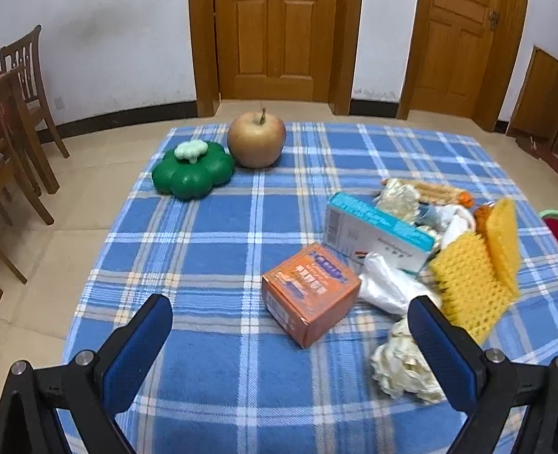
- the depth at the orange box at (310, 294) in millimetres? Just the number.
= 164
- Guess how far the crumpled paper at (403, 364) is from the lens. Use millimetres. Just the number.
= 135
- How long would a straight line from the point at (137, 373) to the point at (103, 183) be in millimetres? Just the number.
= 1488
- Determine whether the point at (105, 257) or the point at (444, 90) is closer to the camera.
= point at (105, 257)
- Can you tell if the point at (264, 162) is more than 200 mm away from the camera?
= yes
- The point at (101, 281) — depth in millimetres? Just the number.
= 213
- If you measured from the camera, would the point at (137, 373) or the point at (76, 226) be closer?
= point at (137, 373)
